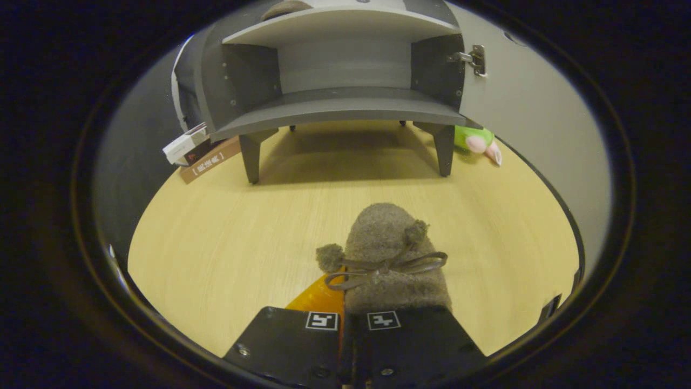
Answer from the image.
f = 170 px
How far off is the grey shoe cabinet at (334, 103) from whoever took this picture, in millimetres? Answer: About 215 mm from the camera.
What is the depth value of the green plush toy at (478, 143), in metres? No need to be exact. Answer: Its depth is about 0.27 m.
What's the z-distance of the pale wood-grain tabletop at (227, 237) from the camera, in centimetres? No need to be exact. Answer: Roughly 20 cm.
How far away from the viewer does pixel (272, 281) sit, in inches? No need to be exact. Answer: I'd say 6 in.
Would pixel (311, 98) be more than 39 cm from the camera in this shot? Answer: no
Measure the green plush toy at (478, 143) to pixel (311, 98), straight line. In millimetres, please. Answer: ~345 mm
